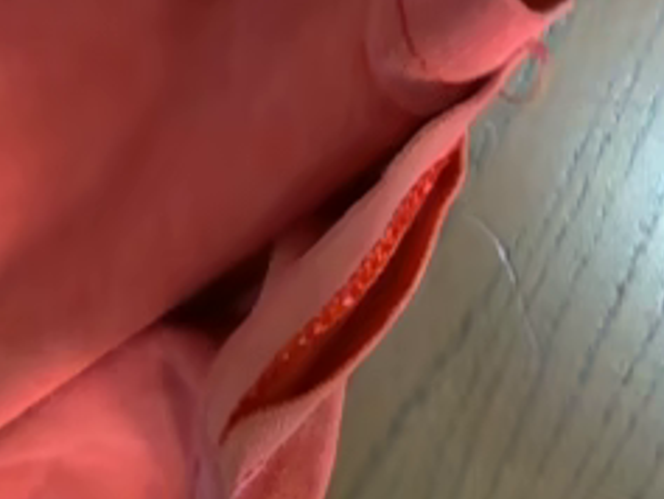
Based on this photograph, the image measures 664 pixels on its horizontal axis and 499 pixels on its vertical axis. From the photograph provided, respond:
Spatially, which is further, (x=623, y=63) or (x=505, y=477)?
(x=505, y=477)

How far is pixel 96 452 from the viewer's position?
19.8 cm

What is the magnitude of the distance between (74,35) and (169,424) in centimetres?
8.2

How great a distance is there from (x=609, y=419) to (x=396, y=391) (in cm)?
4.1

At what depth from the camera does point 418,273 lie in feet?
0.545

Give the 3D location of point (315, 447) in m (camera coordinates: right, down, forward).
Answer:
(-0.004, 0.041, 0.189)

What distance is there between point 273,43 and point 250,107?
0.040 ft

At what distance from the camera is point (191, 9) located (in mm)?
160

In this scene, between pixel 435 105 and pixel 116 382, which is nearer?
pixel 435 105

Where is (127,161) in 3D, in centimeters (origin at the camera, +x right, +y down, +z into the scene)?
(-4.0, -1.7, 17.3)

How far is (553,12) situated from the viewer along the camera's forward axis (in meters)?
0.146

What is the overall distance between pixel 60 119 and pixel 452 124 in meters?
0.074

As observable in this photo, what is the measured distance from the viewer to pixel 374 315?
6.48 inches

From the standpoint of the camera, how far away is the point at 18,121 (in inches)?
6.81

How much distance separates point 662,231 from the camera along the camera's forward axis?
0.166 meters

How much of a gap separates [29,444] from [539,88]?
0.432 feet

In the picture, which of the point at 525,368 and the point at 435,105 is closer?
the point at 435,105

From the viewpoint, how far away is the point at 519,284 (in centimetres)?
17.4

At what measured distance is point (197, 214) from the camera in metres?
0.173

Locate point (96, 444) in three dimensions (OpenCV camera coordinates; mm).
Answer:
(-53, 43, 197)

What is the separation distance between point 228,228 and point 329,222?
0.064ft
